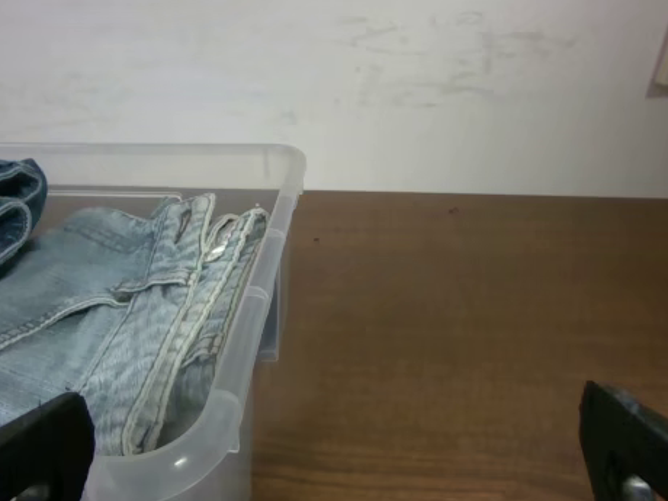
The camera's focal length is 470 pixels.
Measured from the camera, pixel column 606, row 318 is 40.0 centimeters away.
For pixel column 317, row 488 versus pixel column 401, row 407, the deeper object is pixel column 401, row 407.
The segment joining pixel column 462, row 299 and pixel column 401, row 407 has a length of 13.9 centimeters.
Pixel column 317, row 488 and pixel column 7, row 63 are 61.1 centimeters apart.
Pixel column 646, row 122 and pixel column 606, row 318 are 30.7 centimeters apart.
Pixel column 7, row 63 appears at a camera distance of 55.8 centimeters.
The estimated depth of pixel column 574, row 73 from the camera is 54.6 centimeters.
